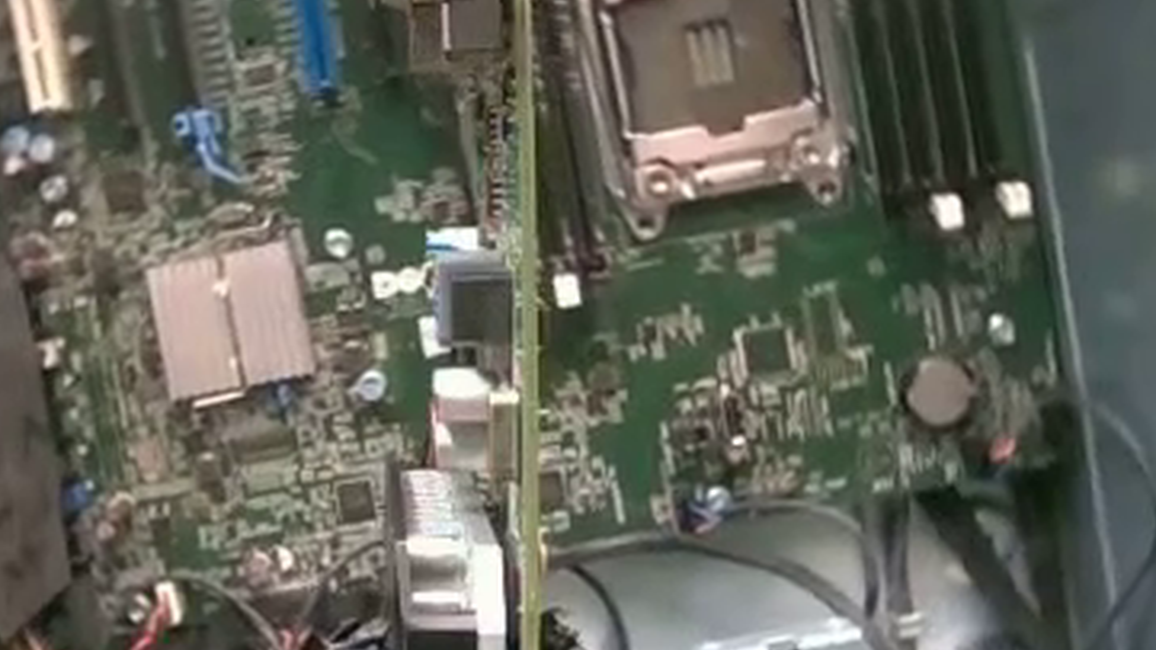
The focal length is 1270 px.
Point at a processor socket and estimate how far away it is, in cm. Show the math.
Location: (709, 52)
Opposite edges: (586, 74), (829, 32)
Apparent size = √((829 - 586)² + (74 - 32)²) = 247 px
Real size ≈ 7.5 cm
Depth = focal length · real size / apparent size = 1270 · 7.5 / 247 = 38.6 cm
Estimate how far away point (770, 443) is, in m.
0.389
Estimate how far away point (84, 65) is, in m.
0.382
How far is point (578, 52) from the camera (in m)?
0.380
